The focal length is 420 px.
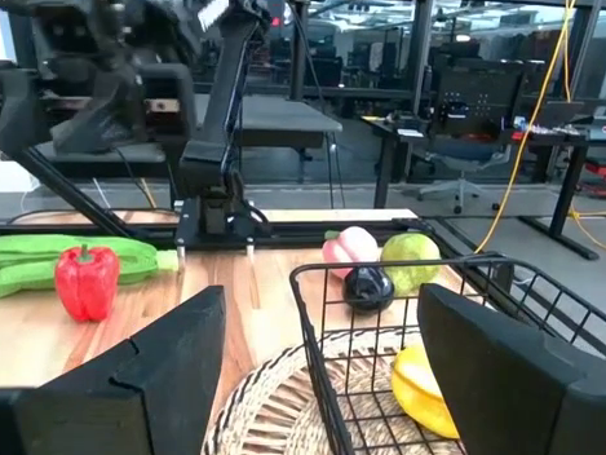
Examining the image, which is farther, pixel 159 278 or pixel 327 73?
pixel 327 73

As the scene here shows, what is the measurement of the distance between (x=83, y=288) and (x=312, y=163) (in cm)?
319.4

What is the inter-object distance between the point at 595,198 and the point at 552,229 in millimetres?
1066

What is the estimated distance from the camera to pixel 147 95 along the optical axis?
12.25 inches

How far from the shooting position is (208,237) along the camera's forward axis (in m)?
0.637

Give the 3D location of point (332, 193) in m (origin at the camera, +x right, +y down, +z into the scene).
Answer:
(0.236, -0.278, 3.436)

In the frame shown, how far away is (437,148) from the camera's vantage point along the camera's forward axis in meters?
2.459

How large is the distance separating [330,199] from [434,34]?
161.0cm

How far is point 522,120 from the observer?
232.9 cm

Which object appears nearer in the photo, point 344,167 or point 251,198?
point 251,198

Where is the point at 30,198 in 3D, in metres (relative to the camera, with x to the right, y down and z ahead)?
(-1.906, -0.203, 2.845)

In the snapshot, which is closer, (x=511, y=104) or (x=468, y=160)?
(x=511, y=104)

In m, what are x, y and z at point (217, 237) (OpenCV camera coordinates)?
(-0.131, 0.015, 0.640)

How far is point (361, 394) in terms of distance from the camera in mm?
381

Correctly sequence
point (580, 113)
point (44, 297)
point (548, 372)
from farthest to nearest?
point (580, 113) > point (44, 297) > point (548, 372)

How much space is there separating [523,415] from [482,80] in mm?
2352

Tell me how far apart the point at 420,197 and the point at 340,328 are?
10.508 ft

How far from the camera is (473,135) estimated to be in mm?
2212

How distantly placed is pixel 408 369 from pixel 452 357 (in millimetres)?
282

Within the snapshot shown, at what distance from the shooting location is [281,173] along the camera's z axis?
11.660 ft

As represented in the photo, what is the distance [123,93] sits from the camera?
0.982 ft

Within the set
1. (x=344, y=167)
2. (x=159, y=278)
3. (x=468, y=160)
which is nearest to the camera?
(x=159, y=278)

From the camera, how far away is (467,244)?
8.949 ft
